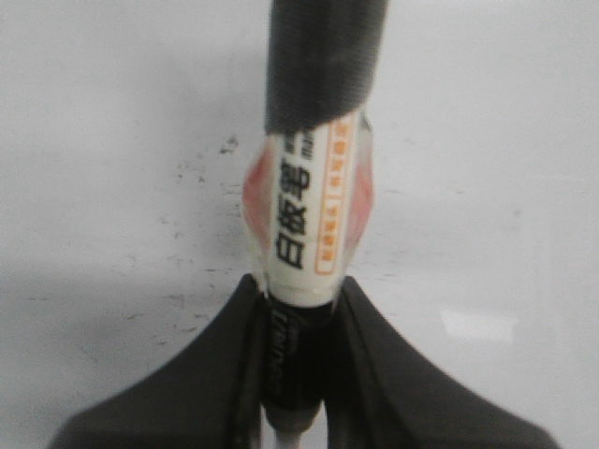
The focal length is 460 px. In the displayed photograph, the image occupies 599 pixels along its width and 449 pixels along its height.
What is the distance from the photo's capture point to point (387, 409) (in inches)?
2.59

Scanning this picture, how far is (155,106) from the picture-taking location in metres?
0.15

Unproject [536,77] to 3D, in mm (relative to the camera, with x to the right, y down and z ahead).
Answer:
(71, -38, 139)

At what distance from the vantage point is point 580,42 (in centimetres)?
13.4

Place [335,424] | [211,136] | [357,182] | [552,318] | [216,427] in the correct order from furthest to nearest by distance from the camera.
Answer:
[552,318] > [211,136] > [357,182] > [335,424] > [216,427]

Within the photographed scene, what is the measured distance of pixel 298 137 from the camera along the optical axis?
0.09 meters

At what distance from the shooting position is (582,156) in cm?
15.0

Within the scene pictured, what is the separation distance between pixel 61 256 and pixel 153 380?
0.402 ft

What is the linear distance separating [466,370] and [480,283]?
0.04m

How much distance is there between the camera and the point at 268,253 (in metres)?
0.10

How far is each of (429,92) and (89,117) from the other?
10.8 cm

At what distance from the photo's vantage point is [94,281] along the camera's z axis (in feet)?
0.58

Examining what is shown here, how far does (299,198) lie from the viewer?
90 millimetres

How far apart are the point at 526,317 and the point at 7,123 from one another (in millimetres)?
198

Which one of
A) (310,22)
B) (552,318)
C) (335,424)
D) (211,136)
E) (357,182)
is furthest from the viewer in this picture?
(552,318)

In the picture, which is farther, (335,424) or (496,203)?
(496,203)

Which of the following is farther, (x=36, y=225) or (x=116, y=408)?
(x=36, y=225)

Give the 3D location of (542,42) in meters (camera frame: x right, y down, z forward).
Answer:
(0.070, -0.047, 0.134)

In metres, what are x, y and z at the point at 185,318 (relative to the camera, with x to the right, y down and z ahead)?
(-0.046, 0.046, 0.185)

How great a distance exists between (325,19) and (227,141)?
0.08 meters

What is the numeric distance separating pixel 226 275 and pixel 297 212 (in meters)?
0.09

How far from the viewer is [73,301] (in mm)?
183

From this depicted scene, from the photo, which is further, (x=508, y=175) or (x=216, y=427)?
(x=508, y=175)
